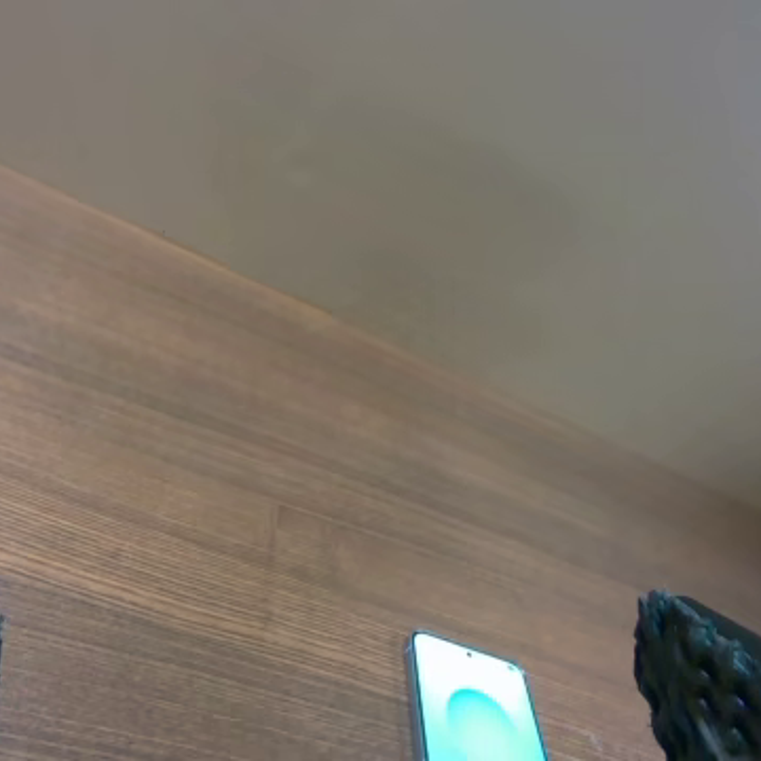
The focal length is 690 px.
The forward distance from the fingertips along the approach axis to the phone at pixel (474, 721) is 145 mm.
To aim directly at the phone at pixel (474, 721), the end effector must shift, in its own camera frame, down.
In this image, the phone at pixel (474, 721) sits on the gripper's right.
